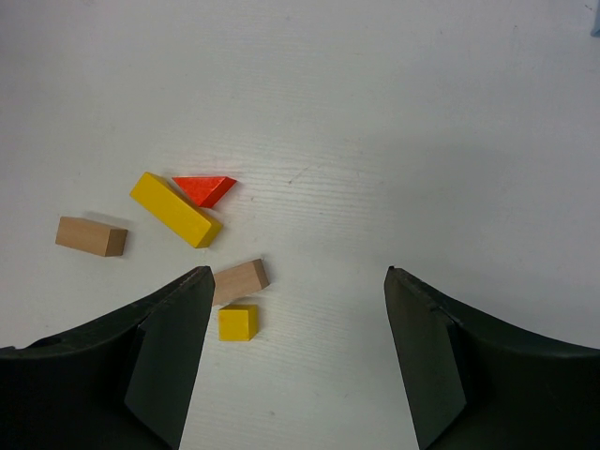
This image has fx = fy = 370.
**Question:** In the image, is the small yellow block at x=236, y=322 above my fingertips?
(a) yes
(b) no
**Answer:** b

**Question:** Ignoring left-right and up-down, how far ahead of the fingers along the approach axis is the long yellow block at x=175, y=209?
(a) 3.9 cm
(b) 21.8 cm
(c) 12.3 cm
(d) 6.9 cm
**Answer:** c

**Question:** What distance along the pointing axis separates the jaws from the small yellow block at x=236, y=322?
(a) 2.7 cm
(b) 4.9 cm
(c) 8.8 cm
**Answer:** b

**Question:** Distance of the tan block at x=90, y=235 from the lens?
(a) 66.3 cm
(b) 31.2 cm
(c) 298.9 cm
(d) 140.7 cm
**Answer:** b

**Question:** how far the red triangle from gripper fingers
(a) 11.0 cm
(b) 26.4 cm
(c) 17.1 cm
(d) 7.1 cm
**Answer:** c

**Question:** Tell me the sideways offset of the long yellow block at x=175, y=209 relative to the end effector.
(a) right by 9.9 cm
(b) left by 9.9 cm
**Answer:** b

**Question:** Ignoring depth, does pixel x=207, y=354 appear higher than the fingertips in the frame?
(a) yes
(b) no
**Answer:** b

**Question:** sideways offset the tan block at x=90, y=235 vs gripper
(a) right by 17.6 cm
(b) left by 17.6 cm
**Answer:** b

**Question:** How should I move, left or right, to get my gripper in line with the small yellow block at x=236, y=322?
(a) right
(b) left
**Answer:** b

